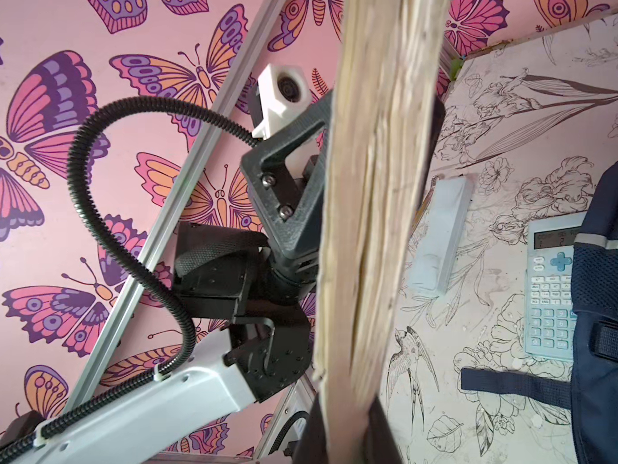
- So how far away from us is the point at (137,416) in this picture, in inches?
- It's about 10.2 in away.
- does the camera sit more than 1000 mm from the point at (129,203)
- No
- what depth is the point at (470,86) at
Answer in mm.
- I'd say 595 mm.
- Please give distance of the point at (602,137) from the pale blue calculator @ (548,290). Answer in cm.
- Estimated: 20.5 cm.
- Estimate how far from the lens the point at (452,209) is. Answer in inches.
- Its depth is about 18.8 in.
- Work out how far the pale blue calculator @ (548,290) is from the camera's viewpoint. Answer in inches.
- The depth is 12.6 in.
